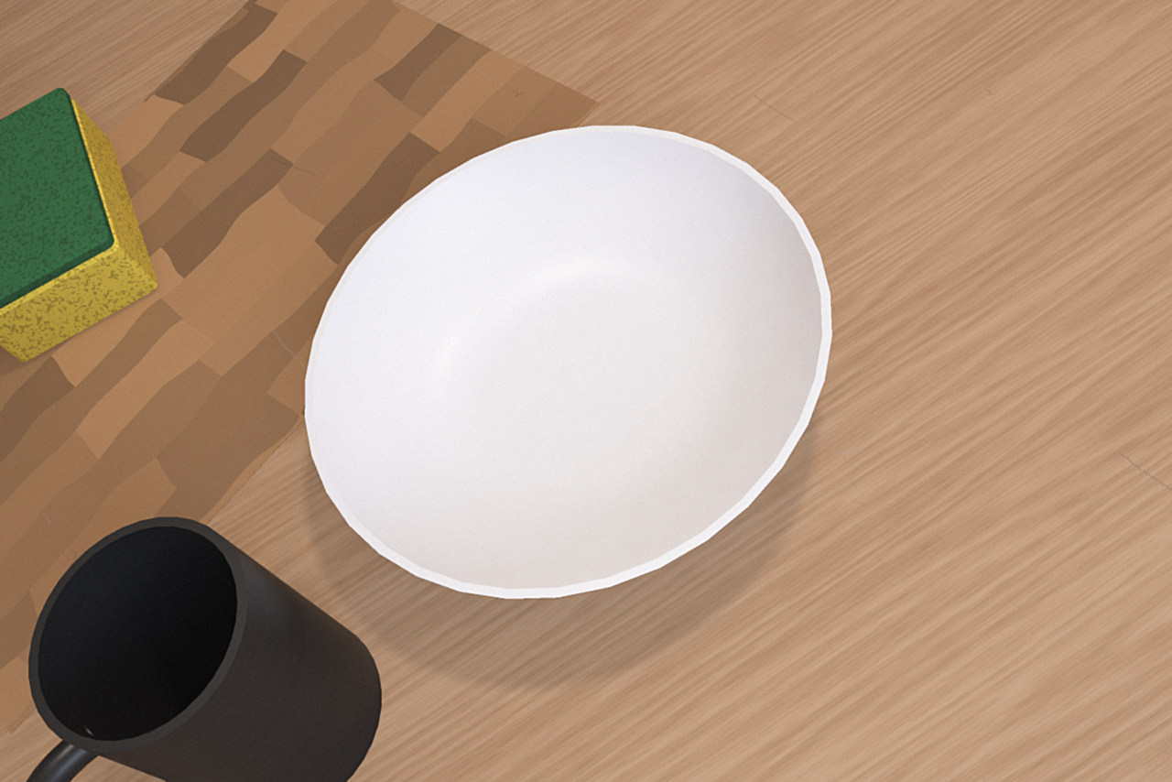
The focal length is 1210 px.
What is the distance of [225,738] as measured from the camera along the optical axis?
0.336 m

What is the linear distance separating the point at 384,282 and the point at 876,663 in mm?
225

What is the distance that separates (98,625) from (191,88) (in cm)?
31.3

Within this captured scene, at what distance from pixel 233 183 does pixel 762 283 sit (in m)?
0.259

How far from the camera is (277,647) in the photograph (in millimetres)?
345

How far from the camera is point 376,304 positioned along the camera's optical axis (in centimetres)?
45.7

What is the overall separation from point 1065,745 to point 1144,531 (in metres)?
0.071

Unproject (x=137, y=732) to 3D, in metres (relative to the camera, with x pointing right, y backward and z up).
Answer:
(-0.138, -0.375, -0.105)

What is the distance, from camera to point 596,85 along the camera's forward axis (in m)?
0.519

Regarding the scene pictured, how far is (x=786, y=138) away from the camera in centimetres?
47.9

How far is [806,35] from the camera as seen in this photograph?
0.502m

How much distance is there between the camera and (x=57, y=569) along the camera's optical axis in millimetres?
470

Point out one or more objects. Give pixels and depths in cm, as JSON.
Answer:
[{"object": "bowl", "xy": [568, 362], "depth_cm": 45.0}]

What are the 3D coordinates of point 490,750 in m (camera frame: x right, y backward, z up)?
(-0.031, -0.390, -0.115)

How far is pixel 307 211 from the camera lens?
52.7cm

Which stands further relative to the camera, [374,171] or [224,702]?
[374,171]

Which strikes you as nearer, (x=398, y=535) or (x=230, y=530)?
(x=398, y=535)

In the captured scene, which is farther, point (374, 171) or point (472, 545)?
point (374, 171)
